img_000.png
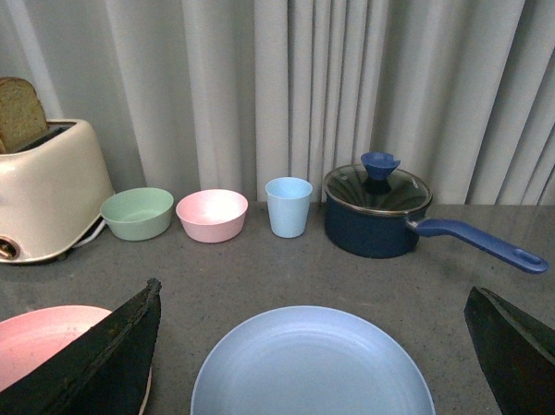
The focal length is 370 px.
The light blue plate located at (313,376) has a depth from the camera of 379 mm.
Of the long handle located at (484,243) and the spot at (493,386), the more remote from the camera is the long handle located at (484,243).
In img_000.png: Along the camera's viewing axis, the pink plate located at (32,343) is 399 mm out.
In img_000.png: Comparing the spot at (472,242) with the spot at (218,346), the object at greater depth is the spot at (472,242).
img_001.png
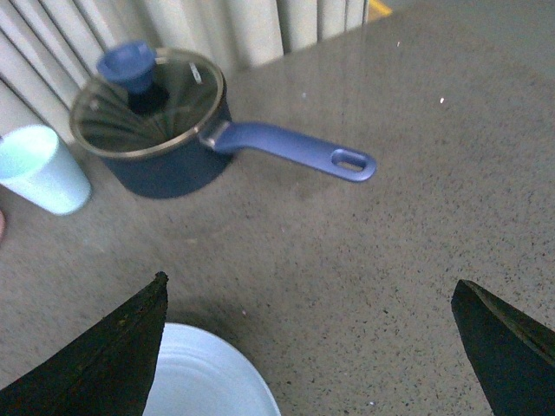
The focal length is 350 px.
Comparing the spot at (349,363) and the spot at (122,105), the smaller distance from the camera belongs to the spot at (349,363).
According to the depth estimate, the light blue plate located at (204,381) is 283 mm from the camera.
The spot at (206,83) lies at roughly 363 mm from the camera.
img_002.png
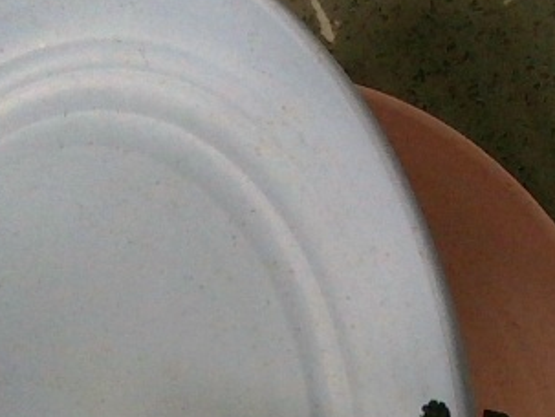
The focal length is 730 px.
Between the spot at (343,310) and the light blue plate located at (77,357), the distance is 60 mm.
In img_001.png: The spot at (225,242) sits 359 mm from the camera.
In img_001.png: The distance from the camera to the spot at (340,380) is 280 mm.
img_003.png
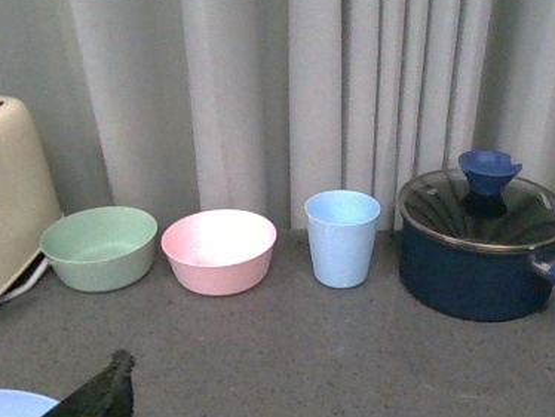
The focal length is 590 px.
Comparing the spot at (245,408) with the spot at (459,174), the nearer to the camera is the spot at (245,408).
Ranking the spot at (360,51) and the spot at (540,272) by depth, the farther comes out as the spot at (360,51).
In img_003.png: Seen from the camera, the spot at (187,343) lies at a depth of 527 mm.
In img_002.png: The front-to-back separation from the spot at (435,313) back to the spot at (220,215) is 43 mm.
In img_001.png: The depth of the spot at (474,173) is 374 mm.
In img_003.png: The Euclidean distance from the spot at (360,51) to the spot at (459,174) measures 168 mm.
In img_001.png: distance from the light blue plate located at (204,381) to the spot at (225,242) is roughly 132 mm
